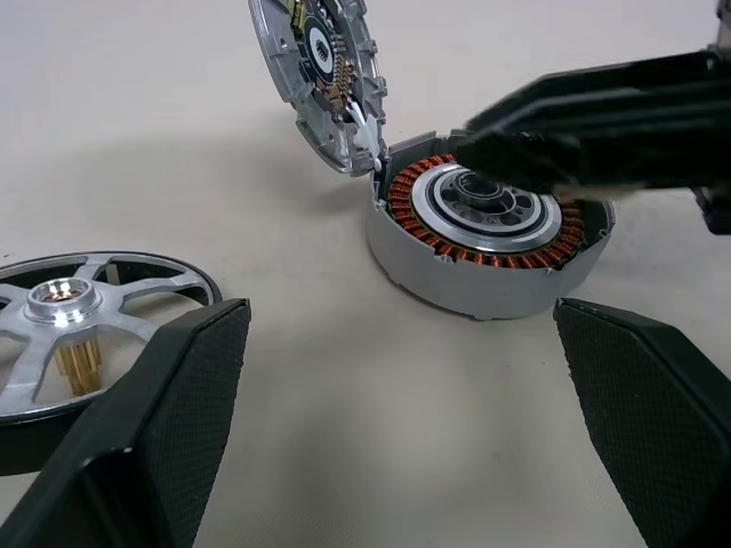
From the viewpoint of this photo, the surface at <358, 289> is 174mm away.
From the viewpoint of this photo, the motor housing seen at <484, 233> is 164mm away.
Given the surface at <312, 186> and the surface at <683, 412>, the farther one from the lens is the surface at <312, 186>.
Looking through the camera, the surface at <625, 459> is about 76mm away.
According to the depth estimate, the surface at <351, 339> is 156mm from the camera.
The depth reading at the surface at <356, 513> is 115mm.
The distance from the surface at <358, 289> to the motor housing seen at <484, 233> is 52mm.
